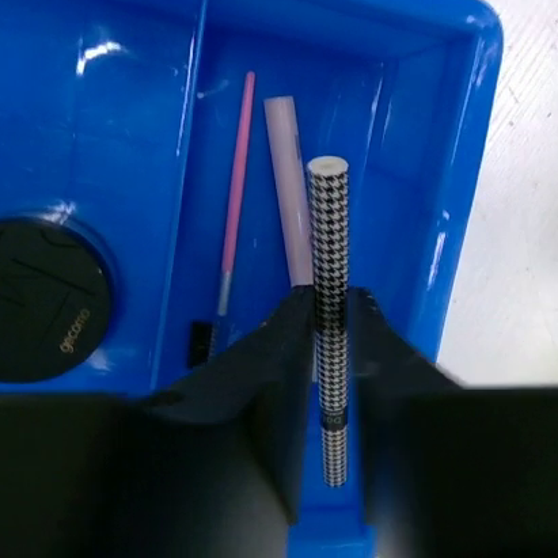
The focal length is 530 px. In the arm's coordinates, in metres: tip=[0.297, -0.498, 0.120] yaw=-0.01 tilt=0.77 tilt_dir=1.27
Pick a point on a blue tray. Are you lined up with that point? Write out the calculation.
Blue tray: pixel (87, 38)
Spot straight below the gripper: (327, 297)
Offset right in the image: about -0.072 m
Offset up in the image: about 0.083 m
Image right, in the arm's axes = (cos(yaw), sin(yaw)) = (cos(-0.01), sin(-0.01)) = (1.000, -0.010)
Image up, in the arm's axes = (-sin(yaw), cos(yaw)) = (0.010, 1.000)
Move = offset right * image right + offset up * image up = -0.072 * (1.000, -0.010) + 0.083 * (0.010, 1.000) = (-0.071, 0.084) m
Goal = tip + move = (0.297, -0.498) + (-0.071, 0.084) = (0.226, -0.414) m
Distance to move = sqrt((-0.071)^2 + 0.084^2) = 0.110 m
Lined up (within 0.02 m)? 0.110 >= 0.02, so no
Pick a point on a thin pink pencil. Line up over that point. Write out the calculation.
Thin pink pencil: pixel (240, 156)
Spot straight below the gripper: (327, 297)
Offset right in the image: about -0.016 m
Offset up in the image: about 0.039 m
Image right, in the arm's axes = (cos(yaw), sin(yaw)) = (cos(-0.01), sin(-0.01)) = (1.000, -0.010)
Image up, in the arm's axes = (-sin(yaw), cos(yaw)) = (0.010, 1.000)
Move = offset right * image right + offset up * image up = -0.016 * (1.000, -0.010) + 0.039 * (0.010, 1.000) = (-0.016, 0.039) m
Goal = tip + move = (0.297, -0.498) + (-0.016, 0.039) = (0.281, -0.459) m
Distance to move = sqrt((-0.016)^2 + 0.039^2) = 0.042 m
Already lined up (within 0.02 m)? 0.042 >= 0.02, so no
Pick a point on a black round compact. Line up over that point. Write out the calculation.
Black round compact: pixel (16, 293)
Spot straight below the gripper: (327, 297)
Offset right in the image: about -0.098 m
Offset up in the image: about -0.009 m
Image right, in the arm's axes = (cos(yaw), sin(yaw)) = (cos(-0.01), sin(-0.01)) = (1.000, -0.010)
Image up, in the arm's axes = (-sin(yaw), cos(yaw)) = (0.010, 1.000)
Move = offset right * image right + offset up * image up = -0.098 * (1.000, -0.010) + (-0.009) * (0.010, 1.000) = (-0.098, -0.008) m
Goal = tip + move = (0.297, -0.498) + (-0.098, -0.008) = (0.199, -0.506) m
Distance to move = sqrt((-0.098)^2 + (-0.008)^2) = 0.098 m
Already lined up (within 0.02 m)? 0.098 >= 0.02, so no
